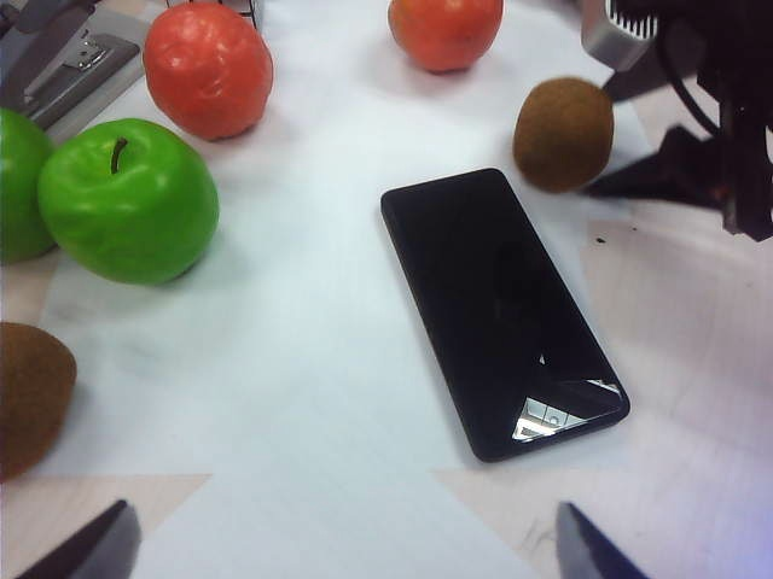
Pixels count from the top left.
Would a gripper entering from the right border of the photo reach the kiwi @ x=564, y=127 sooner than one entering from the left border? Yes
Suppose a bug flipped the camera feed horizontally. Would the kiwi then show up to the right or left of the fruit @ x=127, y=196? Left
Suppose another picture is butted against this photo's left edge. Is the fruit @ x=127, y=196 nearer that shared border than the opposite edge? Yes
